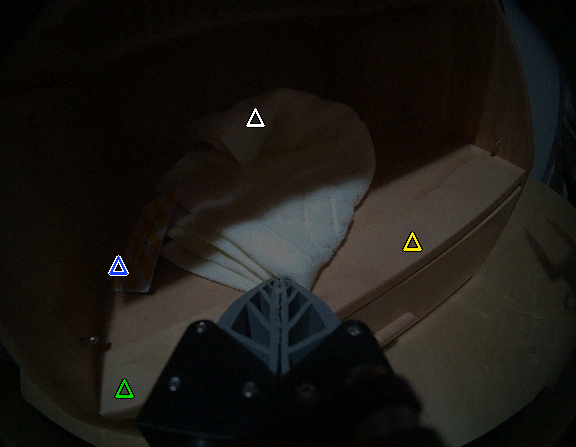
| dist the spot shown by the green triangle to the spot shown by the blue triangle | 10 centimeters |
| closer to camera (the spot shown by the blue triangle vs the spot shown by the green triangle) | the spot shown by the green triangle |
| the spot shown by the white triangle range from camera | 20 centimeters |
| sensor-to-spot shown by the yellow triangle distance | 13 centimeters |
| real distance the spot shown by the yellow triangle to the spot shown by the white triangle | 17 centimeters |
